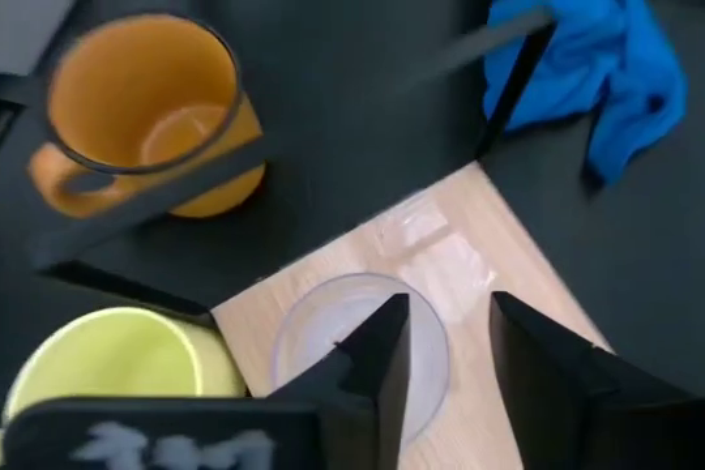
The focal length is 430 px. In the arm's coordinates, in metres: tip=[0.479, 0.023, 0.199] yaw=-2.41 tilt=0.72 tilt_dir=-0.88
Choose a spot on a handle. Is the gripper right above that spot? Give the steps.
Handle: pixel (54, 169)
Going straight down, the gripper lands at: (414, 363)
Error right in the image ≈ -0.209 m
Error up in the image ≈ 0.099 m
Image right, in the arm's axes = (cos(yaw), sin(yaw)) = (cos(-2.41), sin(-2.41)) = (-0.744, -0.668)
Image up, in the arm's axes = (-sin(yaw), cos(yaw)) = (0.668, -0.744)
Move = error right × image right + error up × image up = -0.209 × (-0.744, -0.668) + 0.099 × (0.668, -0.744) = (0.222, 0.066) m
New position = tip + move = (0.479, 0.023) + (0.222, 0.066) = (0.701, 0.089) m
Length of the move = √(0.222² + 0.066²) = 0.232 m
Lined up (within 0.02 m)? 0.232 ≥ 0.02, so no
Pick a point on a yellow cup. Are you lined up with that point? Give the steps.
Yellow cup: pixel (123, 353)
Going straight down, the gripper lands at: (414, 363)
Error right in the image ≈ -0.158 m
Error up in the image ≈ -0.001 m
Image right, in the arm's axes = (cos(yaw), sin(yaw)) = (cos(-2.41), sin(-2.41)) = (-0.744, -0.668)
Image up, in the arm's axes = (-sin(yaw), cos(yaw)) = (0.668, -0.744)
Move = error right × image right + error up × image up = -0.158 × (-0.744, -0.668) + (-0.001) × (0.668, -0.744) = (0.117, 0.106) m
New position = tip + move = (0.479, 0.023) + (0.117, 0.106) = (0.596, 0.129) m
Length of the move = √(0.117² + 0.106²) = 0.158 m
Lined up (within 0.02 m)? 0.158 ≥ 0.02, so no
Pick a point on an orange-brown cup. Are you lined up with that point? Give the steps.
Orange-brown cup: pixel (149, 106)
Going straight down, the gripper lands at: (414, 363)
Error right in the image ≈ -0.190 m
Error up in the image ≈ 0.170 m
Image right, in the arm's axes = (cos(yaw), sin(yaw)) = (cos(-2.41), sin(-2.41)) = (-0.744, -0.668)
Image up, in the arm's axes = (-sin(yaw), cos(yaw)) = (0.668, -0.744)
Move = error right × image right + error up × image up = -0.190 × (-0.744, -0.668) + 0.170 × (0.668, -0.744) = (0.255, 0.000) m
New position = tip + move = (0.479, 0.023) + (0.255, 0.000) = (0.734, 0.023) m
Length of the move = √(0.255² + 0.000²) = 0.255 m
Lined up (within 0.02 m)? 0.255 ≥ 0.02, so no
